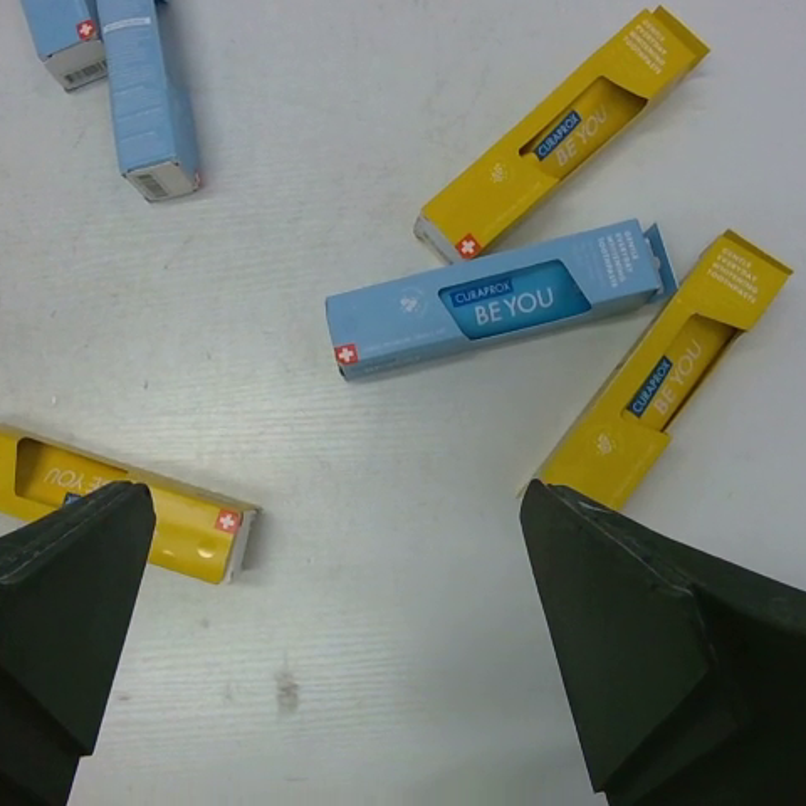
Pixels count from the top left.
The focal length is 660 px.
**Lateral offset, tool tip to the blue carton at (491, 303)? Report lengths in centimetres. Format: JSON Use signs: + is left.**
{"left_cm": -7.9}

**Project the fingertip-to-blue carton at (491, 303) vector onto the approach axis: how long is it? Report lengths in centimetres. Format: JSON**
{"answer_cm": 16.5}

